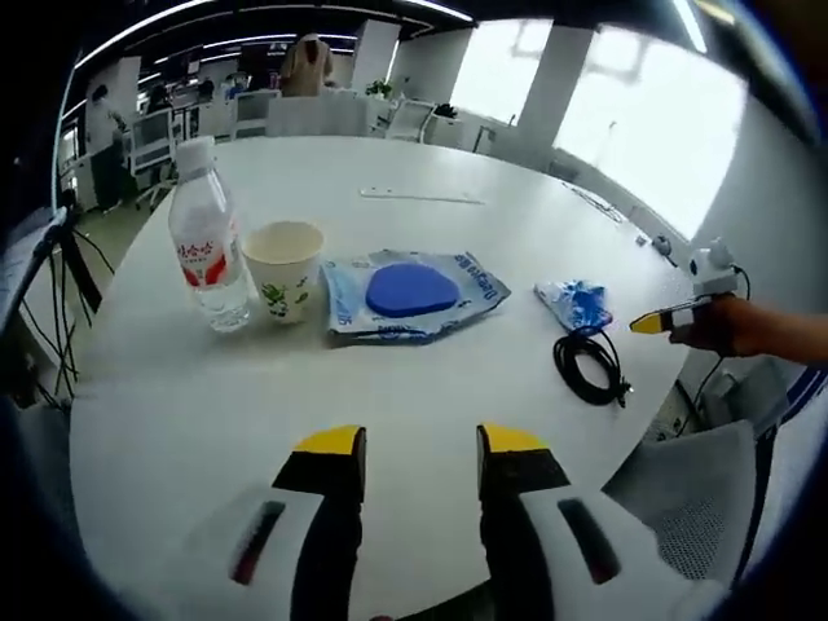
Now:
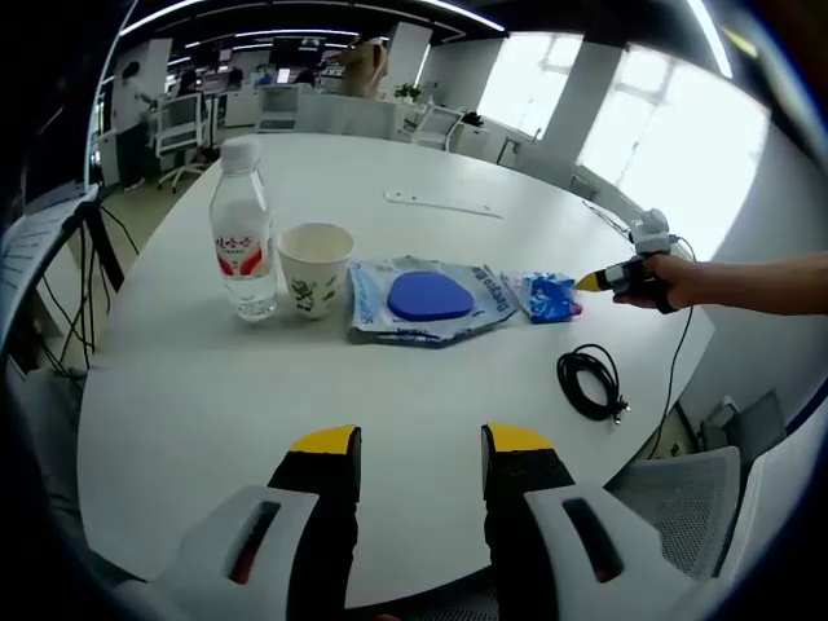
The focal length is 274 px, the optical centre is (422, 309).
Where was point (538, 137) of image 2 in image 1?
[513, 123]
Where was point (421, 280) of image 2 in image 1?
[400, 272]
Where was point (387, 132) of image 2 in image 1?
[360, 130]
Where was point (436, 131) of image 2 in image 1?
[410, 125]
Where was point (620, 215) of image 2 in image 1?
[601, 194]
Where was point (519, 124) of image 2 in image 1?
[493, 112]
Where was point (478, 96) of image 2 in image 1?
[449, 87]
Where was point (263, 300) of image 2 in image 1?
[235, 309]
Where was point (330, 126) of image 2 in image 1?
[301, 128]
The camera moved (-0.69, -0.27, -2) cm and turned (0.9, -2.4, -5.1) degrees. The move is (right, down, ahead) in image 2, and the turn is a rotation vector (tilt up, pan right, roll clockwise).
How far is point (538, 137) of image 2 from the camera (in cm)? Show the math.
In image 1: (513, 123)
Lens distortion: too large to triangulate
Depth ≈ 273.4 cm
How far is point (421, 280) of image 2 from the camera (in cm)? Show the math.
In image 1: (400, 272)
Lens distortion: small
Corrected for the turn = (400, 272) rotated by (-0.9, 2.4, 5.1) degrees = (415, 275)
Disparity in x = 415 - 421 = -6 px, too small to triangulate
Depth ≈ 34.0 cm
